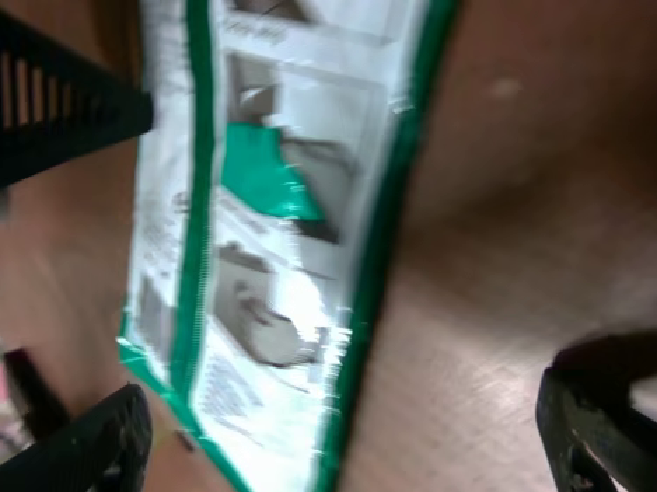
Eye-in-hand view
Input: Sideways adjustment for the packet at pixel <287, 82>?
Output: From here, 0.013m left.
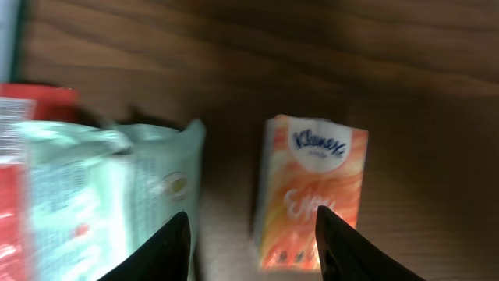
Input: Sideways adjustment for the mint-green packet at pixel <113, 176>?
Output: From here, 0.059m left.
